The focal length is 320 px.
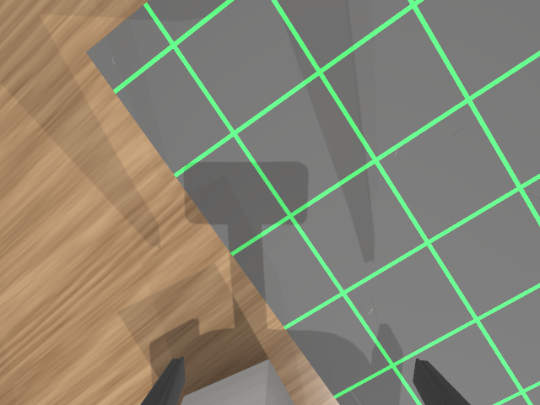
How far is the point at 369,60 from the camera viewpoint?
132 mm

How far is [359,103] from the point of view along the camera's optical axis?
13.5 centimetres

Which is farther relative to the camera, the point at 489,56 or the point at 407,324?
the point at 407,324

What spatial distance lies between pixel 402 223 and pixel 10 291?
7.48 inches

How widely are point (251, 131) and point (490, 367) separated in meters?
0.155

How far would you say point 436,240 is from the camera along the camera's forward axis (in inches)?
5.62

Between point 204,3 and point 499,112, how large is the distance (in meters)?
0.128

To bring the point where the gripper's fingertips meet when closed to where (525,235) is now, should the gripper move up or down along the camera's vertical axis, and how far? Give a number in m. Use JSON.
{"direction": "up", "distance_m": 0.046}

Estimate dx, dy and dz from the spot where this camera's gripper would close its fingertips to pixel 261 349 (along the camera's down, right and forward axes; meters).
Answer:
(0.011, -0.015, 0.039)

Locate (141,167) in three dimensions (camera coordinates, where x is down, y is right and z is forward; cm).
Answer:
(-1.6, -5.8, 14.5)

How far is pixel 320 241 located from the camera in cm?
14.6

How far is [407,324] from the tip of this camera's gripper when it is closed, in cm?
6.3

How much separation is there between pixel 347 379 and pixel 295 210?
0.087m

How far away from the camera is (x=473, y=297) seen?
5.76 inches

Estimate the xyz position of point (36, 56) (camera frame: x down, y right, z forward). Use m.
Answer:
(-0.063, -0.100, 0.139)

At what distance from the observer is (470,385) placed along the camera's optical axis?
6.05 inches

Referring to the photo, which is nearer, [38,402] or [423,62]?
[423,62]

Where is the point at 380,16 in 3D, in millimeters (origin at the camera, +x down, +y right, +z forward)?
(-74, 44, 129)

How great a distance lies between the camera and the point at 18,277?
157 millimetres

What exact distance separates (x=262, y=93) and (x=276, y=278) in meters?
0.082

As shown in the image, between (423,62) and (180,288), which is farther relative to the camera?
(180,288)

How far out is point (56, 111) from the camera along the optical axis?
5.62 inches

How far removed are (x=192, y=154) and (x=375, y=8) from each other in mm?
95

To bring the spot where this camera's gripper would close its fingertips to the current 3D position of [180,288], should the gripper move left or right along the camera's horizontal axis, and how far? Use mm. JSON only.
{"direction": "left", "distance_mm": 53}

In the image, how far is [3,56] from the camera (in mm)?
140
